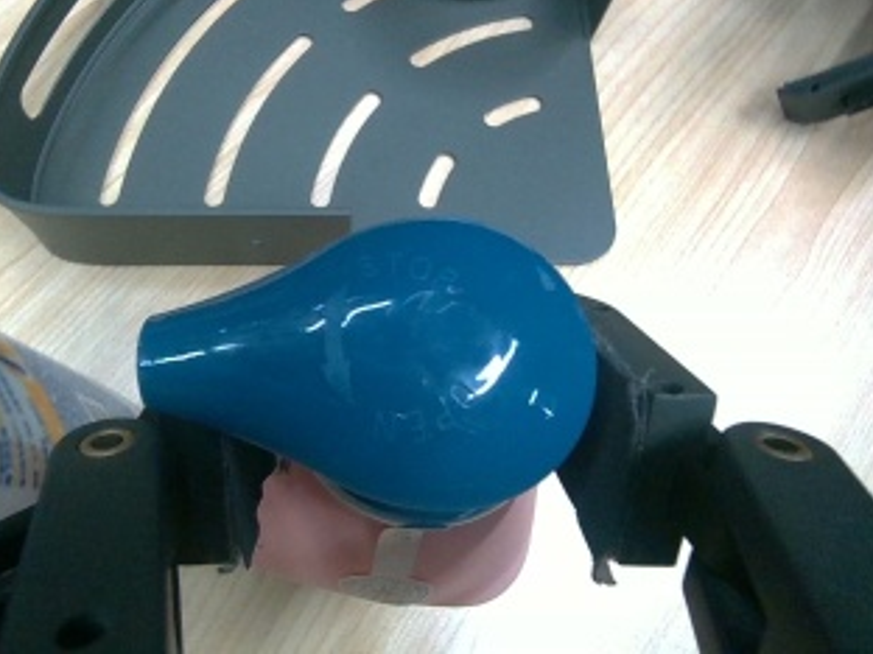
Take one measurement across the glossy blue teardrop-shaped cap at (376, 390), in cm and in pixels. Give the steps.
Real span ~ 4.7 cm
Edge pixels: (252, 442), (577, 307)
Apparent span = sqrt((577 - 252)**2 + (442 - 307)**2) = 352 px
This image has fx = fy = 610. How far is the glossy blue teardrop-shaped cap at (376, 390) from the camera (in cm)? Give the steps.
Depth = focal length * real span / apparent span = 610 * 4.7 / 352 = 8.1 cm
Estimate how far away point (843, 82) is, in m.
0.211
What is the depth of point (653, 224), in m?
0.231
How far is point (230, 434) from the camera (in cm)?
8.2
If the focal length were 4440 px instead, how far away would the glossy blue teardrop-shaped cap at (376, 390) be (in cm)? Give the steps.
Depth = focal length * real span / apparent span = 4440 * 4.7 / 352 = 59.3 cm
